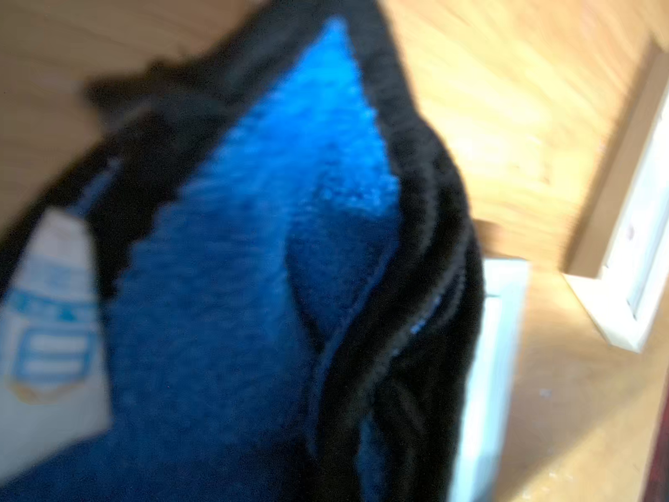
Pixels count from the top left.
Q: How far off is the point at (141, 51) from whoever took this picture?
A: Its depth is about 2.8 inches.
Q: Work out how far the point at (659, 228) is from the camera's viewpoint.
A: Approximately 10.1 inches.
Q: Check if the point at (480, 155) is closer to camera than the point at (420, 50). (yes/no)
A: No.
Q: camera to the point at (511, 149) longer than camera to the point at (50, 159)? (yes/no)
A: Yes.
Q: What's the distance from my viewpoint to the point at (462, 75)?
A: 4.6 inches or so.
Q: What is the direct line distance between the point at (462, 75) and the point at (141, 51)?
A: roughly 4.5 inches
